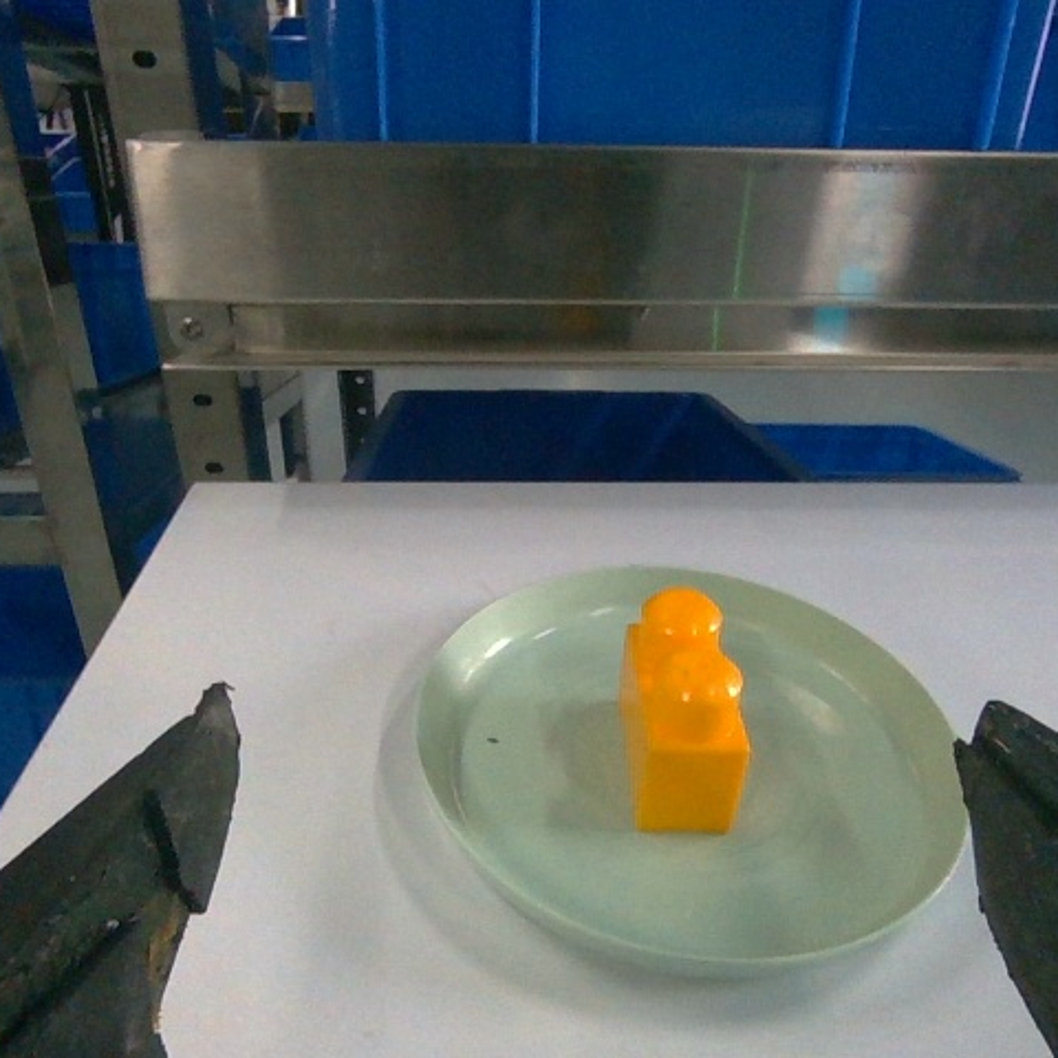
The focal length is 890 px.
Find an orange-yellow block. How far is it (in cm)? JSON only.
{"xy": [679, 695], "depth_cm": 26.5}
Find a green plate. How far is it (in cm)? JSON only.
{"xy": [845, 838], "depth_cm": 28.4}
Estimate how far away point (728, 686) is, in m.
0.266
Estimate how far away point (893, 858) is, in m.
0.274
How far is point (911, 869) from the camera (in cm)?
26.7
